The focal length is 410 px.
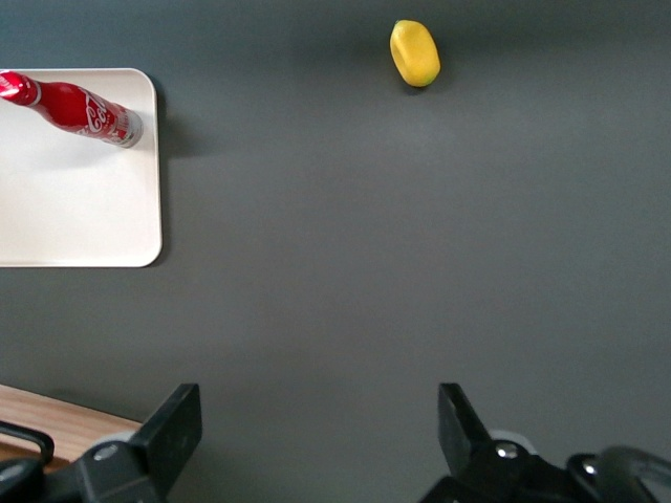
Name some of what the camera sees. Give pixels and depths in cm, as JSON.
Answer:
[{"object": "tray", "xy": [73, 210], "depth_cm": 55.7}]

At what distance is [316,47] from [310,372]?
1.463ft

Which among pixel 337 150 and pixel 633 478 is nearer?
pixel 633 478

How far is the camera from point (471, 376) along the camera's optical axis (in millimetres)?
571

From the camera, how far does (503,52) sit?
0.534 meters

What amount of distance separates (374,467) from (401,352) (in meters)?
0.177

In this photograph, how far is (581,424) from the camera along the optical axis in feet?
1.886

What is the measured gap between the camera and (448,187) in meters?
0.549

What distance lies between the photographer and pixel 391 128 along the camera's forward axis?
0.544 m

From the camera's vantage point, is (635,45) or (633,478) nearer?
(633,478)

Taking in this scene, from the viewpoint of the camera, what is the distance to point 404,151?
1.791ft

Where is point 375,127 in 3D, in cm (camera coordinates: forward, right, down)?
(54.4, 4.8, -16.8)

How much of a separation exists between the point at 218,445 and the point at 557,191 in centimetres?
59.9

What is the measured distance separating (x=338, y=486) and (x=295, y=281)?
1.016 ft

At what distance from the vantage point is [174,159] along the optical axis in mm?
551

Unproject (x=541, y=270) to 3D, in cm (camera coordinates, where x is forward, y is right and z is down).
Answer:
(55.7, 27.9, 2.6)

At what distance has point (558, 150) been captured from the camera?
544mm
